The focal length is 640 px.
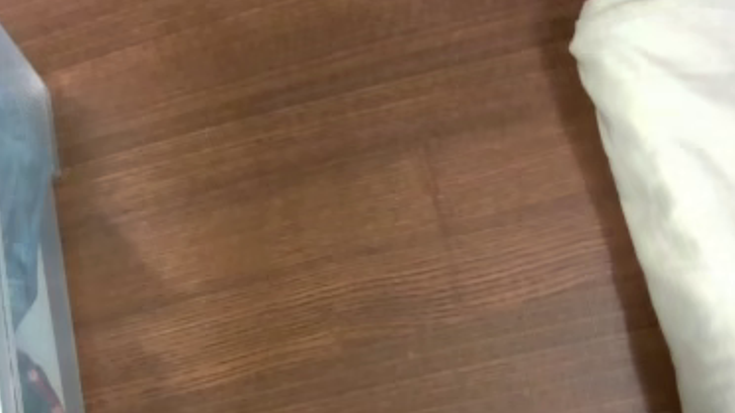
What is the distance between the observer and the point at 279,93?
39.8 centimetres

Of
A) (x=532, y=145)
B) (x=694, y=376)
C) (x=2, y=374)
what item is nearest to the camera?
(x=2, y=374)

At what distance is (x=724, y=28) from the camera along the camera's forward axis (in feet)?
1.229

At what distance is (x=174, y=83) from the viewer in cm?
39.7

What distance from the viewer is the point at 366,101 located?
40.0cm

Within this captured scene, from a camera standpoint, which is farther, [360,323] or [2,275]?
[360,323]

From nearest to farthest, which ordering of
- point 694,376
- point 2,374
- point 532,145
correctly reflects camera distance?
1. point 2,374
2. point 694,376
3. point 532,145

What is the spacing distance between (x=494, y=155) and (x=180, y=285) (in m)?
0.200

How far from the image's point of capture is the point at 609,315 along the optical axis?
0.375 meters

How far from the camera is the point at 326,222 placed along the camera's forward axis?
1.248 ft

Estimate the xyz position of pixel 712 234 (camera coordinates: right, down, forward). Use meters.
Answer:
(0.170, 0.015, 0.351)

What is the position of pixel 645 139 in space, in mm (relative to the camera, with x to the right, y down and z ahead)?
(143, -34, 365)

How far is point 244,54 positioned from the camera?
15.90 inches

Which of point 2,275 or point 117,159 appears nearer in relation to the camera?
point 2,275

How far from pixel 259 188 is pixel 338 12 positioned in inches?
4.85

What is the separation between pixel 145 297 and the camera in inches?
14.34

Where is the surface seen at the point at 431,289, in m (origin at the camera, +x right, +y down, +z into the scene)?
(0.035, 0.048, 0.374)

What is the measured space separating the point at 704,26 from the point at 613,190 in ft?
0.310

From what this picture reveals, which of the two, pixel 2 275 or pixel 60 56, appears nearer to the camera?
pixel 2 275

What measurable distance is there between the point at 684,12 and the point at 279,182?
235 millimetres

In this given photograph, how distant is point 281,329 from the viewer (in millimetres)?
364
